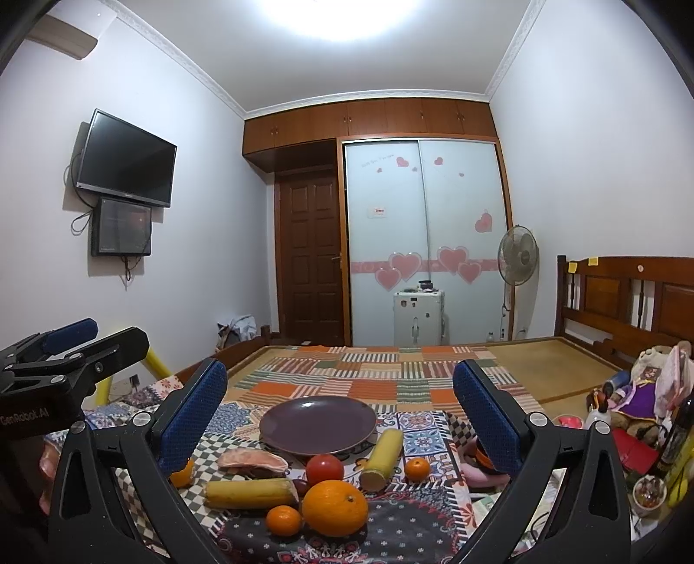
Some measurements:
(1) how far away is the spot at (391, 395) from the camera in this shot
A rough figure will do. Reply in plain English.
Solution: The z-distance from the camera to the spot at (391, 395) is 0.9 m.
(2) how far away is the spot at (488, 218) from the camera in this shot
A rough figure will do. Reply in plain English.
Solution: The z-distance from the camera to the spot at (488, 218) is 2.1 m.
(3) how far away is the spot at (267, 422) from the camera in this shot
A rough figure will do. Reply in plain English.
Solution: The z-distance from the camera to the spot at (267, 422) is 0.4 m.
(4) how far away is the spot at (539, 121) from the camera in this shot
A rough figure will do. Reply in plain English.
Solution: The z-distance from the camera to the spot at (539, 121) is 1.2 m.
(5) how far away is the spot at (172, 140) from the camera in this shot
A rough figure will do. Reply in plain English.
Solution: The z-distance from the camera to the spot at (172, 140) is 1.4 m.
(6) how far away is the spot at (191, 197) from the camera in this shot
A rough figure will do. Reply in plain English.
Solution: The z-distance from the camera to the spot at (191, 197) is 1.7 m.
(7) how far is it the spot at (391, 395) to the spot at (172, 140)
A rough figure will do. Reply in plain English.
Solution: The spot at (391, 395) and the spot at (172, 140) are 2.1 m apart.
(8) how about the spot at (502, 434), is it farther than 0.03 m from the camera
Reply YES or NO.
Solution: YES
